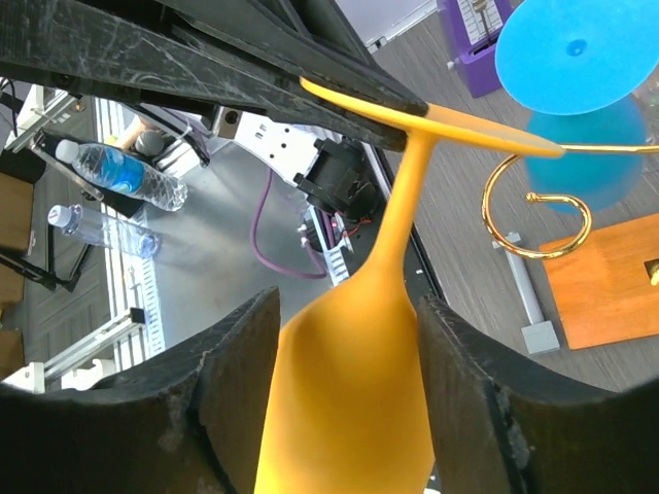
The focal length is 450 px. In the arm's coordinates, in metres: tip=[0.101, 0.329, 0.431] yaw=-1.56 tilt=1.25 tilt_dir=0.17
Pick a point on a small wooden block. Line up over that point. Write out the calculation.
Small wooden block: pixel (613, 309)
Spot straight below the gripper: (344, 298)
Error right in the image ≈ 0.106 m
Error up in the image ≈ 0.057 m, after correcting for the viewing angle (in raw pixels, the point is below the landing spot)
Image right, in the arm's axes = (cos(yaw), sin(yaw)) = (cos(-1.56), sin(-1.56)) = (0.011, -1.000)
Image up, in the arm's axes = (-sin(yaw), cos(yaw)) = (1.000, 0.011)
Move = error right · image right + error up · image up = 0.106 · (0.011, -1.000) + 0.057 · (1.000, 0.011) = (0.058, -0.105) m
Goal = tip + move = (0.101, 0.329) + (0.058, -0.105) = (0.159, 0.224) m
Length of the move = √(0.058² + (-0.105)²) = 0.120 m
Already lined up (within 0.02 m)? 0.120 ≥ 0.02, so no
